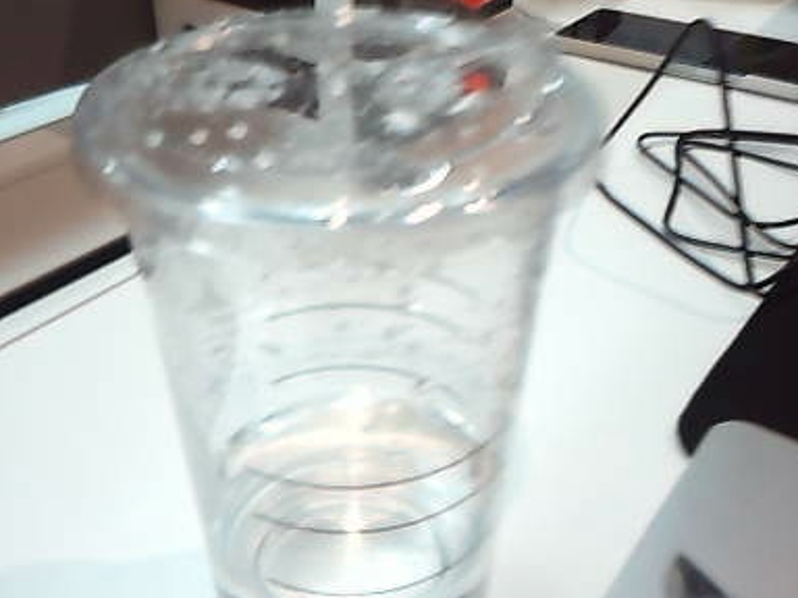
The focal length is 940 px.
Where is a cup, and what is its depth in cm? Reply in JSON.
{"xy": [343, 185], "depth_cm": 14.4}
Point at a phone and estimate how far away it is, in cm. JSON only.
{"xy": [782, 69], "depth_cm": 55.8}
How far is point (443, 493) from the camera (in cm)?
17.9
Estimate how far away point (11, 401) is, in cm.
31.4
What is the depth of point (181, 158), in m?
0.149
